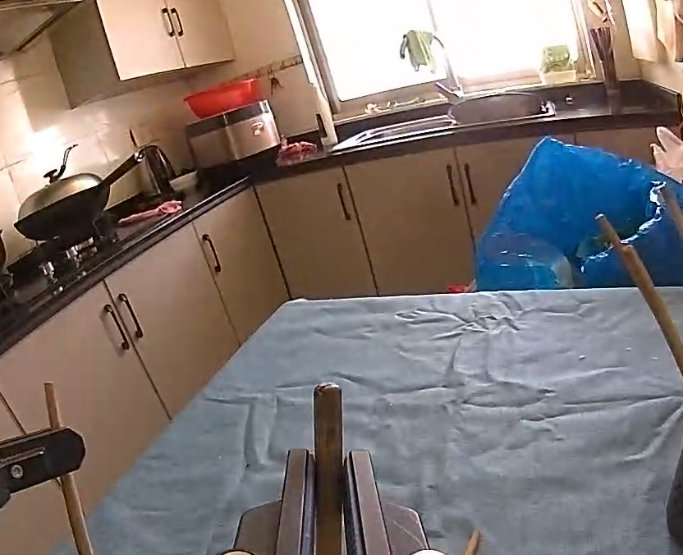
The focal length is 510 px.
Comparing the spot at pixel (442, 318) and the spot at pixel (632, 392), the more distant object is the spot at pixel (442, 318).
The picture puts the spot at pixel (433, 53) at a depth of 1.71 m.
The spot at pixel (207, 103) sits 1.97 m from the camera.
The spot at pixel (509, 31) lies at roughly 1.78 m from the camera.
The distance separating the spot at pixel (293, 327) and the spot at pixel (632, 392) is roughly 0.43 m.
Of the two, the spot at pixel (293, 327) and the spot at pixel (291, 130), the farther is the spot at pixel (291, 130).
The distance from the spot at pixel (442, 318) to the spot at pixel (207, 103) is 1.73 m.
